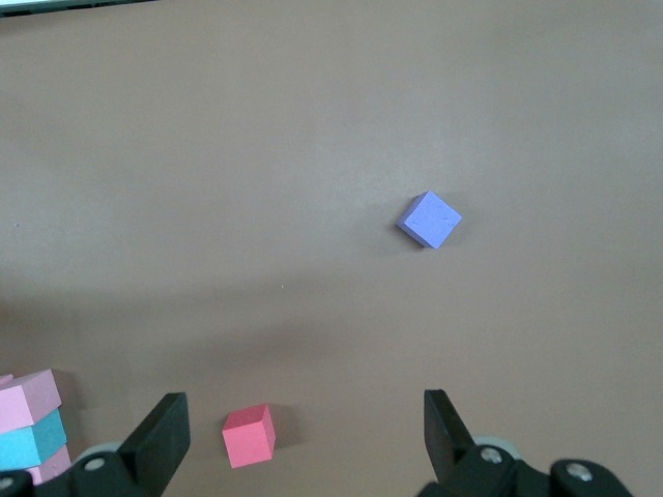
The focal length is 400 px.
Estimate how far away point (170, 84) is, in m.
0.601
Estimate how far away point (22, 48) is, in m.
0.594
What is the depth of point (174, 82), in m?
0.601
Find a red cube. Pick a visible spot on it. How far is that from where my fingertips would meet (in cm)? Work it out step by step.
Where the fingertips would meet: at (307, 396), depth ≈ 16.4 cm
Red cube: at (249, 435), depth ≈ 57.5 cm
Forward = object depth − fingertip depth = 57.5 − 16.4 = 41.1 cm
Right of the fingertips ≈ -11.1 cm
Down from the fingertips ≈ 20.7 cm
Straight-line distance = √(forward² + right² + down²) = √(41.1² + (-11.1)² + 20.7²) = 47.3 cm
